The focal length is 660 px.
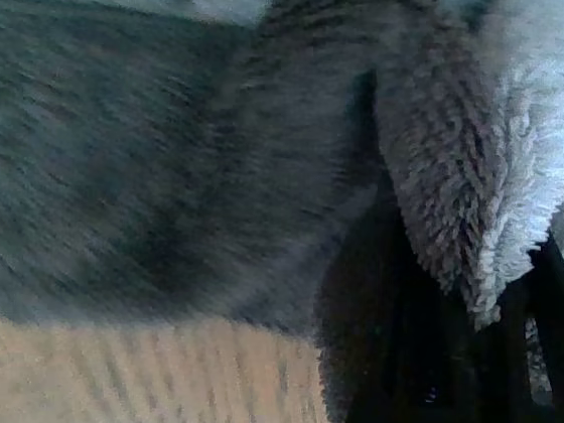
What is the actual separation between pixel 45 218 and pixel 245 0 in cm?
6.1

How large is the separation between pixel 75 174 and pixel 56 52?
0.025 meters

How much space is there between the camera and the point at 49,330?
6.85 inches

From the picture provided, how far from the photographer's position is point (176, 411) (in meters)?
0.200

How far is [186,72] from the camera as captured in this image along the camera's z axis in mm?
138

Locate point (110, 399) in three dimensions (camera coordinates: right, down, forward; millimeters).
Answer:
(-46, 52, 191)

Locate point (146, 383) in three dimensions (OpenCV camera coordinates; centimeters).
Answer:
(-3.7, 4.8, 19.1)

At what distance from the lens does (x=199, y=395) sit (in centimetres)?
19.9

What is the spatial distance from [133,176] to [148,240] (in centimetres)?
1.6

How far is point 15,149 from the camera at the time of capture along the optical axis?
141mm

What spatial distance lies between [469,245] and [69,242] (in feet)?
0.301

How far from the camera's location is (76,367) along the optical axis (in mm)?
182

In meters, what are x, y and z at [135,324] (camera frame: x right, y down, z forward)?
(-0.036, 0.029, 0.174)

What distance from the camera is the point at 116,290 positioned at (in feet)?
0.532

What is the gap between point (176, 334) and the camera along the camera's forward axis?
18.5cm

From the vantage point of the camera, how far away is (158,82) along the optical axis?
0.454 feet
